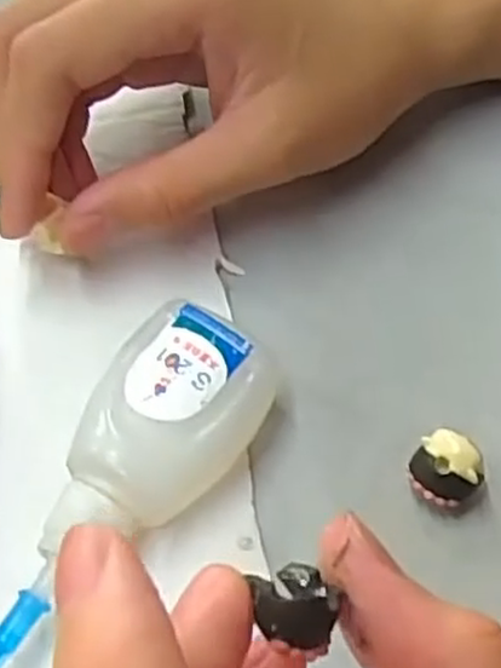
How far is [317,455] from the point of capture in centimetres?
21.3

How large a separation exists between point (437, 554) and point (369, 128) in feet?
0.39

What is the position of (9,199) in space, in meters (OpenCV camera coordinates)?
(-0.060, -0.033, 0.217)

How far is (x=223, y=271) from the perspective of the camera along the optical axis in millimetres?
243

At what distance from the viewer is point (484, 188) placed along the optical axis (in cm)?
26.9

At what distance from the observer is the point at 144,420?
188 mm

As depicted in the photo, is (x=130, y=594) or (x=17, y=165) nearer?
(x=130, y=594)

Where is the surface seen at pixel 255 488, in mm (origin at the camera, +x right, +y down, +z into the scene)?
(1, 37, 207)

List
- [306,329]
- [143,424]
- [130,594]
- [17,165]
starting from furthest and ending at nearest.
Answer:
[306,329]
[17,165]
[143,424]
[130,594]

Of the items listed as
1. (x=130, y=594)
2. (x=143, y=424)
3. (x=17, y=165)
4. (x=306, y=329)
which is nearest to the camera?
(x=130, y=594)

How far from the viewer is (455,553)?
197 millimetres

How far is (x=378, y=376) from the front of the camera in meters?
0.23

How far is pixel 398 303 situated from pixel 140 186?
0.08 m

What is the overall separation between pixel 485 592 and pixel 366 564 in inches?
3.33

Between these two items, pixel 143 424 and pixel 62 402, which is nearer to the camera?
pixel 143 424

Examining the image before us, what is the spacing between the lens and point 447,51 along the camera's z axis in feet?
0.81

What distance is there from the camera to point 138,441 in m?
0.18

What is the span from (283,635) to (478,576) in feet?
0.31

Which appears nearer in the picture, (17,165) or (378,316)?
(17,165)

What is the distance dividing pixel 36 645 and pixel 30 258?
10.8cm

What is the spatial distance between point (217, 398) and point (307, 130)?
77mm

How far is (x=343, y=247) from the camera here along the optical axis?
25.3 centimetres

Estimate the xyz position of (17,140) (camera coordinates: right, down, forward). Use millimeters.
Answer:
(-56, -46, 211)
